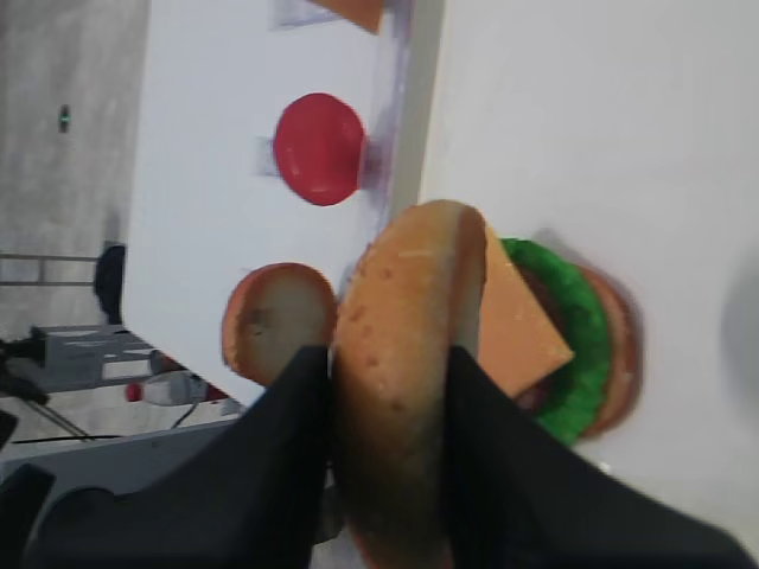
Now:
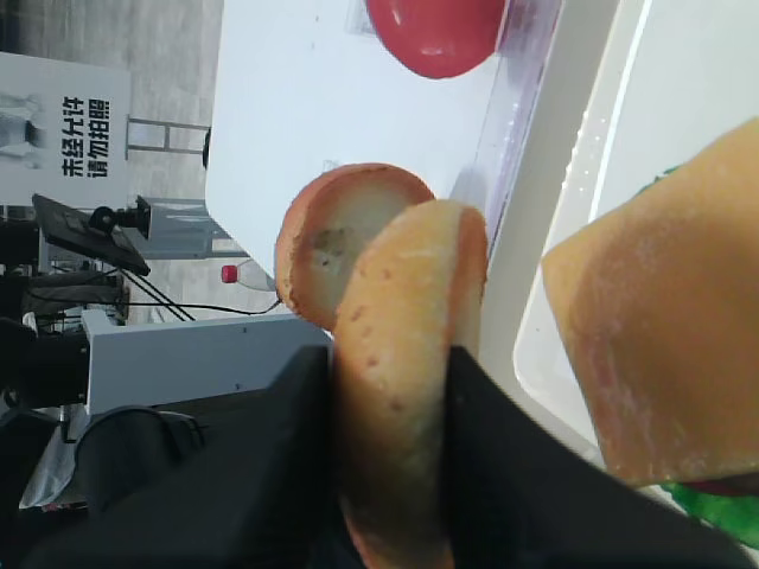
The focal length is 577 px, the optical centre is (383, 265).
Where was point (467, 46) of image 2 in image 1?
[341, 186]
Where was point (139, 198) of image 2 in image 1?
[33, 328]
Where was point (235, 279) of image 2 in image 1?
[140, 397]
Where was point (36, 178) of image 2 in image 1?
out of view
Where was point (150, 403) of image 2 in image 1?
hidden
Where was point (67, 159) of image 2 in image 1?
out of view
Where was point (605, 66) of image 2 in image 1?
[423, 194]
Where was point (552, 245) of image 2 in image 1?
hidden
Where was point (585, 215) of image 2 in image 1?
hidden
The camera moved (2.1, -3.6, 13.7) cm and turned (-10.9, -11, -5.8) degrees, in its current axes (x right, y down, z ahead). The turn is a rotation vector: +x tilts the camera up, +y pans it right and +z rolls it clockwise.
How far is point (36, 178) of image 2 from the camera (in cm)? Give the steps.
Same point in image 1: out of view, so can't triangulate
Depth ≈ 260.9 cm
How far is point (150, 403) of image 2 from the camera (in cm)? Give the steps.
Same point in image 1: hidden, so can't triangulate
Depth ≈ 90.9 cm
